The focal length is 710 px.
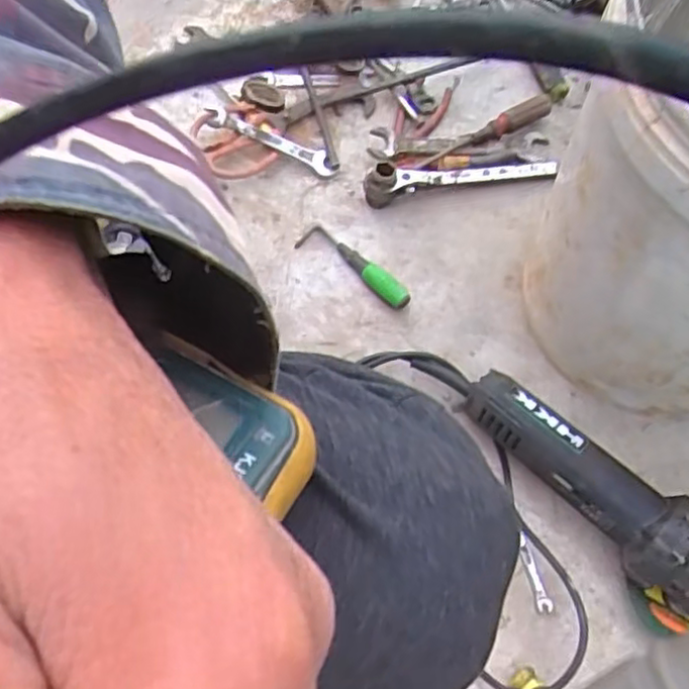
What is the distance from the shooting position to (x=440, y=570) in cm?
23.8

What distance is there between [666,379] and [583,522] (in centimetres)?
14.5

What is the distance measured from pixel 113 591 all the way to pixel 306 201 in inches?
28.09

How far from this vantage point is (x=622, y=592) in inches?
23.97

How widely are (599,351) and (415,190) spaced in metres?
0.27

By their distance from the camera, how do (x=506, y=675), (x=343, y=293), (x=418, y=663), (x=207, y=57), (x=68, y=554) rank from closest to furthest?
1. (x=68, y=554)
2. (x=418, y=663)
3. (x=506, y=675)
4. (x=343, y=293)
5. (x=207, y=57)

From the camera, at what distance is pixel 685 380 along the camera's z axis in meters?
0.58

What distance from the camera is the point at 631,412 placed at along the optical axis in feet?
2.24

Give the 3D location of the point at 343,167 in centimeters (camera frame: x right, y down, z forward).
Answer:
(-0.1, -19.5, 77.5)

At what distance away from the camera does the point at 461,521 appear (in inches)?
9.82

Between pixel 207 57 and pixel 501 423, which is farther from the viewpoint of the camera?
pixel 207 57

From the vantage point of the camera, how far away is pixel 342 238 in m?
0.76

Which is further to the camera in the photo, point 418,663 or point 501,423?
point 501,423

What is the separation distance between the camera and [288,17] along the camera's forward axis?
842 millimetres

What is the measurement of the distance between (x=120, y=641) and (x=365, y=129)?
77.7 centimetres

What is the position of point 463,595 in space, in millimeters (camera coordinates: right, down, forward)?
(41, 86, 241)

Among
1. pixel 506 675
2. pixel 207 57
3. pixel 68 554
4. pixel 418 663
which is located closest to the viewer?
pixel 68 554

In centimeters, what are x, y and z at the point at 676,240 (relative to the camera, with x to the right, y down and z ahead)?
(21.1, -6.6, 44.8)

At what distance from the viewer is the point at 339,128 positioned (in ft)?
2.64

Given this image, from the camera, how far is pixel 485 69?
31.17 inches

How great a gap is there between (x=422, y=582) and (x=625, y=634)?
0.46 metres

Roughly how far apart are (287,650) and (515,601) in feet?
1.91

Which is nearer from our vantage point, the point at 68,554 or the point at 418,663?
the point at 68,554
